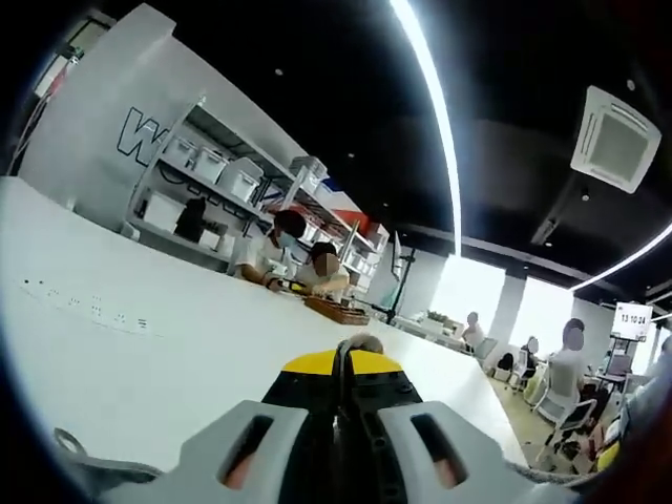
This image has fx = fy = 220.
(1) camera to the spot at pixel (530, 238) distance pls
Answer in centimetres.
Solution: 311.1
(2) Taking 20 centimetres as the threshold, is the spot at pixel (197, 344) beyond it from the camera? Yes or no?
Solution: Yes.
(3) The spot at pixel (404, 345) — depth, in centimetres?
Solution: 99.6
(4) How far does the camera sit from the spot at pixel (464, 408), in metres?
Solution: 0.369
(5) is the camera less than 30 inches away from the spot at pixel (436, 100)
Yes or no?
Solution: No.
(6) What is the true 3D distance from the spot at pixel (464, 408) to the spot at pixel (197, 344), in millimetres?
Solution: 580
